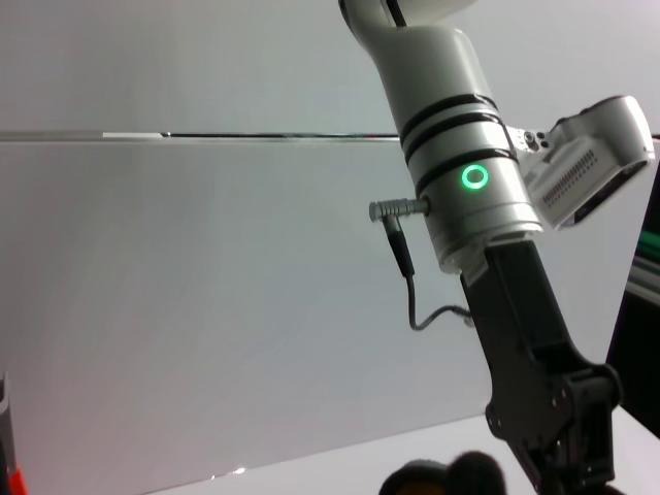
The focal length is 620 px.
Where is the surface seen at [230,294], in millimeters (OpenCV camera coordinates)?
(-109, 46, 638)

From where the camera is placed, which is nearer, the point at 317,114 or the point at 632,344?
the point at 317,114

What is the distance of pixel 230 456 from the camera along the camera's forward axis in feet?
2.383

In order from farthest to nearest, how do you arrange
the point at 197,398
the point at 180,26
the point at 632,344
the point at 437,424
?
the point at 632,344, the point at 437,424, the point at 197,398, the point at 180,26

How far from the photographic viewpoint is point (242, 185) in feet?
1.985

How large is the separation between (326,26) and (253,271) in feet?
0.818

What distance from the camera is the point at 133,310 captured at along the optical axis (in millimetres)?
598

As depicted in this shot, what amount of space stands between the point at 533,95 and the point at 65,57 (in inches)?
19.79

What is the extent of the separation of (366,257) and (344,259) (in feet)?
0.095

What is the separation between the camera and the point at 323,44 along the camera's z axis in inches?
23.08

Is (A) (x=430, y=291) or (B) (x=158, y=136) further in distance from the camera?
(A) (x=430, y=291)

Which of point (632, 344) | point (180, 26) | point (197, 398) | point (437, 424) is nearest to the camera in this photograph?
point (180, 26)

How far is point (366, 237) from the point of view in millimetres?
698

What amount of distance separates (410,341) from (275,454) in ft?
0.705

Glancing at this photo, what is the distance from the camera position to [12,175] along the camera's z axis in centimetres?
51.5

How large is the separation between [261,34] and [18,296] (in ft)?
1.033

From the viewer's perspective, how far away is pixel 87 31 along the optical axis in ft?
1.642

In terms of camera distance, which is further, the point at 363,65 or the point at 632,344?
the point at 632,344

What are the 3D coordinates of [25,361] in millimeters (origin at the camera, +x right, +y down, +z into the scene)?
(-282, 102, 571)

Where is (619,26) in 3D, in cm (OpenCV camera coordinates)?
(33.2, -26.3, 74.2)

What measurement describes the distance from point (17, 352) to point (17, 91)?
0.230 metres

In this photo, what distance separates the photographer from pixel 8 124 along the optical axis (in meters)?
0.501

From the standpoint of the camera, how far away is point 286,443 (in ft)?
2.491
